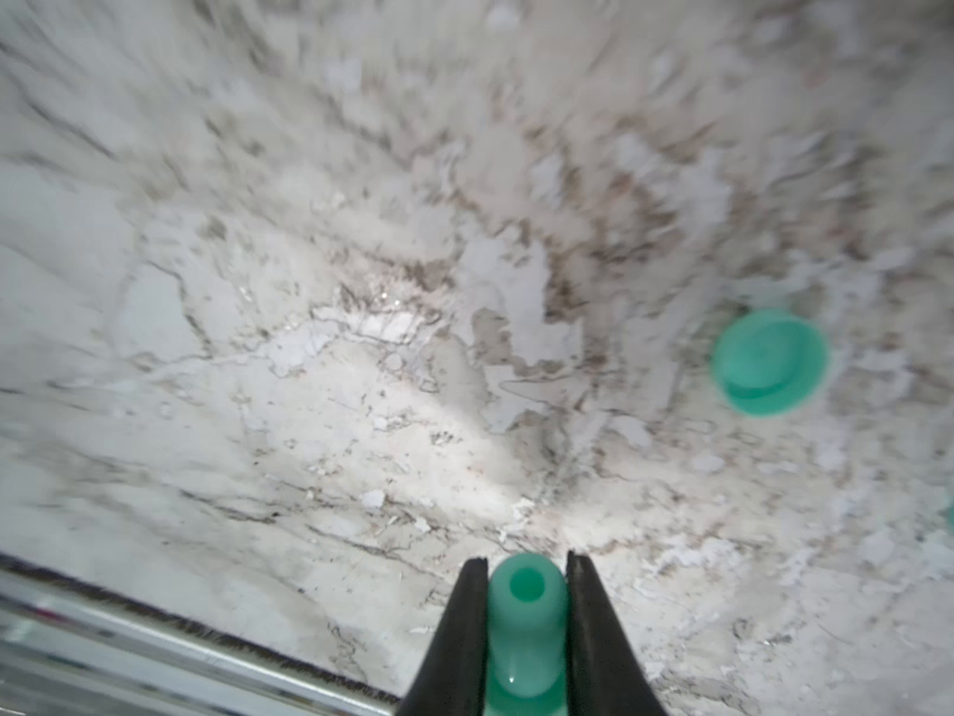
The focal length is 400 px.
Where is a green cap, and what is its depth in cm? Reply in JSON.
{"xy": [771, 362], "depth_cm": 10.4}
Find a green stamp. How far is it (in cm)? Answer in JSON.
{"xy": [527, 613], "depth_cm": 7.6}
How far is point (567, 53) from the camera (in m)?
0.080
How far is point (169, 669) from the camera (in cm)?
17.0
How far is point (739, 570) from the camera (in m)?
0.144
